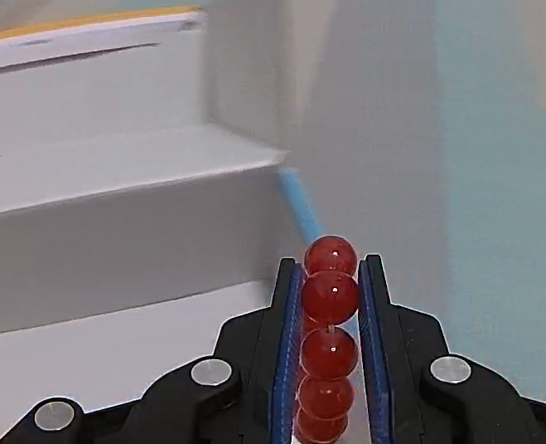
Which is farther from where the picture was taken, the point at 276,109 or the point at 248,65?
the point at 248,65

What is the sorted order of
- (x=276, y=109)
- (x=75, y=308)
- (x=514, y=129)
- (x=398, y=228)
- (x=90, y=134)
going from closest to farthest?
(x=276, y=109)
(x=75, y=308)
(x=398, y=228)
(x=90, y=134)
(x=514, y=129)

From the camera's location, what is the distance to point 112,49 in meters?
0.46

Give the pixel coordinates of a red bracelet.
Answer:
(330, 341)

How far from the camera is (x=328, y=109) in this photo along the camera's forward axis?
51.9cm

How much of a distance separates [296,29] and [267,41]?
361mm

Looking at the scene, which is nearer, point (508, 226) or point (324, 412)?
point (324, 412)

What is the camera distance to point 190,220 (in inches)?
12.15

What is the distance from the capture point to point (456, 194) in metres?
0.45

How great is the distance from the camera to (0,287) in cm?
29.9

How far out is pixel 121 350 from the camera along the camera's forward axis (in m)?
0.34

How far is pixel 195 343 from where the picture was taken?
347 millimetres

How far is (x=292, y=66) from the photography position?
1.872 ft

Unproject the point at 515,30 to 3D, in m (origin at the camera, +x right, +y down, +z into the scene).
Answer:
(0.362, -0.281, 0.661)

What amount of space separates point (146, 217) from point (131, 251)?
1.22 inches

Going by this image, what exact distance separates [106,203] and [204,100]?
0.805ft

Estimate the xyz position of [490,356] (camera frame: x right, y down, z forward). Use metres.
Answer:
(0.157, 0.103, 0.343)

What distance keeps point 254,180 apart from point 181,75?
0.763 ft
